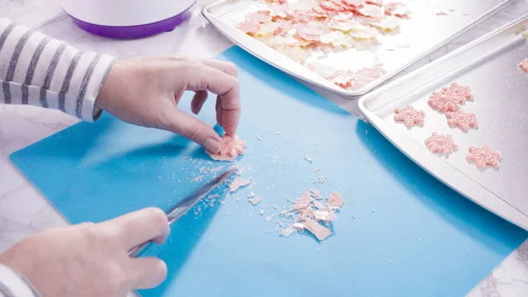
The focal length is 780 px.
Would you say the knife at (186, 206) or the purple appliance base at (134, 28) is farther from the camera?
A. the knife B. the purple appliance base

B

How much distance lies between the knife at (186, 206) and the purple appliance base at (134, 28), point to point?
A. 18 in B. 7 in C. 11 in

C

